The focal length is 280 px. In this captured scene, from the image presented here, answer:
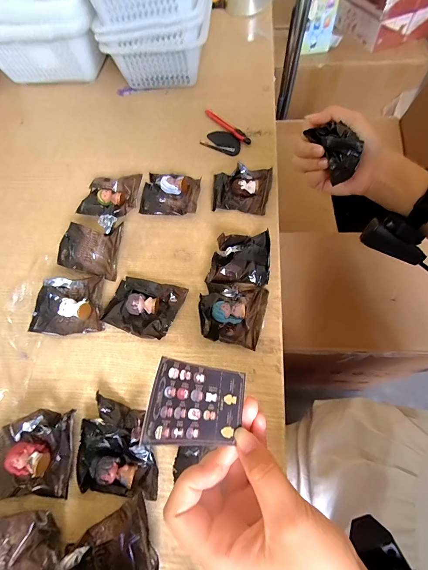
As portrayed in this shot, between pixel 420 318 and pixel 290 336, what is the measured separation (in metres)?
0.223

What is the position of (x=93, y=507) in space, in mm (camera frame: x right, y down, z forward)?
(-119, 221, 281)

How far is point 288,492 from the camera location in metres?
0.153

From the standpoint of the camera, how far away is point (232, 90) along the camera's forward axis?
1.911 feet

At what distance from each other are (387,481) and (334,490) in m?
0.064

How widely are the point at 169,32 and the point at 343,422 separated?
0.695 m

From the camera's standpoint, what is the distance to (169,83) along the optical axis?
57.2cm

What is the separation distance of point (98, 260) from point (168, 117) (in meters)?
0.339

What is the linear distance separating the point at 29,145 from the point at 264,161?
44.5 centimetres

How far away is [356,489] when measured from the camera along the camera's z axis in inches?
14.14

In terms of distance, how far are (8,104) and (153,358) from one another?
0.653m

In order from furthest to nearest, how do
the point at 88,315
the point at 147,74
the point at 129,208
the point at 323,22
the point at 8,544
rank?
the point at 323,22, the point at 147,74, the point at 129,208, the point at 88,315, the point at 8,544

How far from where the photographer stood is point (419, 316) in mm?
491

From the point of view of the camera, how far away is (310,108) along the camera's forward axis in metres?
1.125

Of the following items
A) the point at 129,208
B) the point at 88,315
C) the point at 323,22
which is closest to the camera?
the point at 88,315

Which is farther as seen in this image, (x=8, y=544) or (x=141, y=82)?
(x=141, y=82)

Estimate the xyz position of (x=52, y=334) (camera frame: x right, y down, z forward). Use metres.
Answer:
(-0.202, 0.062, 0.356)

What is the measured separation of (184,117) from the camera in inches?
21.63

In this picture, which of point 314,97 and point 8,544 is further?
point 314,97

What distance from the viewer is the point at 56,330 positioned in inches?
14.01

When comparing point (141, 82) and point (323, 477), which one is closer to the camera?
point (323, 477)

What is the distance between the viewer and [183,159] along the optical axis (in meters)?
0.499

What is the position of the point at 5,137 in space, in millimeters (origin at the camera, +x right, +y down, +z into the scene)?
(-410, -291, 561)
